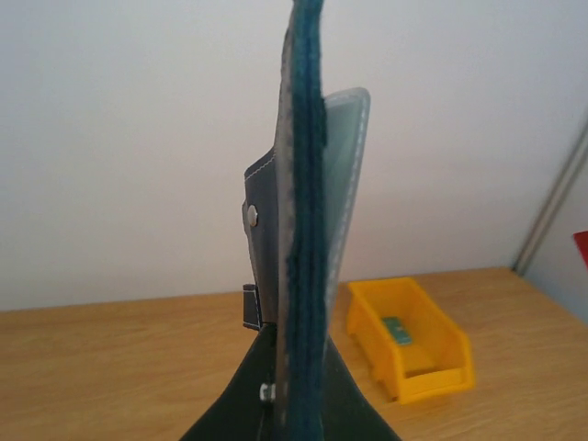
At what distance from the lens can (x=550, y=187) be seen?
2.514ft

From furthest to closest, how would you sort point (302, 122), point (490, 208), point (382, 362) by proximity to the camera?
point (490, 208) → point (382, 362) → point (302, 122)

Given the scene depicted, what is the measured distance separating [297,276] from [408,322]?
22.89 inches

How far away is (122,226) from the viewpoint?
20.27 inches

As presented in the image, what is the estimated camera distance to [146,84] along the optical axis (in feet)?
1.43

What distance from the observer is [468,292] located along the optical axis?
0.73 m

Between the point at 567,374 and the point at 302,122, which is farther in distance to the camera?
the point at 567,374

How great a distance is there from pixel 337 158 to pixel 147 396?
18.32 inches

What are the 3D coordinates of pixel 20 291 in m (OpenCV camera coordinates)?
(-0.389, 0.106, 0.512)

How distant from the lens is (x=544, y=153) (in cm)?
71.3

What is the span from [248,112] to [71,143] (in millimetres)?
226

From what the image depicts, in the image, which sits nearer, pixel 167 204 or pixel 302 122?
pixel 302 122

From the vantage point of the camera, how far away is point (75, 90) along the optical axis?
41.6 cm

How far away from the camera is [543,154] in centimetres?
71.3

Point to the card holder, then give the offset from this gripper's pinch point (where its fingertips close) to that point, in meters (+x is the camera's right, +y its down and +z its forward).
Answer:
(303, 230), offset (0.002, -0.031, -0.027)

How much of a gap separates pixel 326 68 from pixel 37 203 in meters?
0.42

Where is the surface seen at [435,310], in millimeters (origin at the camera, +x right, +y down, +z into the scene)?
(217, 139, 539)

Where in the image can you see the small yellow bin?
(409,367)

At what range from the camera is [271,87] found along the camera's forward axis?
485 millimetres
